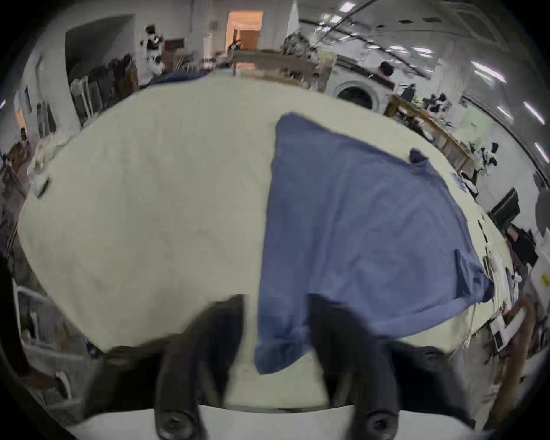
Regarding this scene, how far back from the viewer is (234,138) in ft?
0.994

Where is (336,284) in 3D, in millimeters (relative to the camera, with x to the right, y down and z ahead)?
(76, 79, 190)

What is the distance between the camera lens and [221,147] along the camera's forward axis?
0.915 feet

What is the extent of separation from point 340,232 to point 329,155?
0.186 m

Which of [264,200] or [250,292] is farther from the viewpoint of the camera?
[264,200]

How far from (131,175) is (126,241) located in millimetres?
123

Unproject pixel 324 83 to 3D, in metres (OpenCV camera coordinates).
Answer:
(0.442, -1.212, 1.124)

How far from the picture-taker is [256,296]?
0.545 feet

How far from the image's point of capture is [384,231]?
0.812 feet

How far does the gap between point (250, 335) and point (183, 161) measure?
0.880 feet

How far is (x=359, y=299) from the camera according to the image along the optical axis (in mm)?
185

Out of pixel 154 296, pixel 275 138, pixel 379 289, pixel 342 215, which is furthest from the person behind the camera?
pixel 275 138

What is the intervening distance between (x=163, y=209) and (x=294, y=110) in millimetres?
483

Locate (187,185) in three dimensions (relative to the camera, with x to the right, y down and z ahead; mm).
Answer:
(-124, -50, 217)

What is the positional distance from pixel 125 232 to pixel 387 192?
467 millimetres

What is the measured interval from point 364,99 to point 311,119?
1271 millimetres

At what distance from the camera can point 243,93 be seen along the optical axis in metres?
0.502

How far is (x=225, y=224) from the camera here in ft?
0.650

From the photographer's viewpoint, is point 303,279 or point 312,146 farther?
point 312,146

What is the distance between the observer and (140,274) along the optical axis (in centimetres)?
14.0

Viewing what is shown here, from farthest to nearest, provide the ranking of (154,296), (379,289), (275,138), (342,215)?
(275,138) → (342,215) → (379,289) → (154,296)

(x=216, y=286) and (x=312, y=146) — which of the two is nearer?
(x=216, y=286)

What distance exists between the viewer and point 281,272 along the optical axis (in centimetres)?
18.5
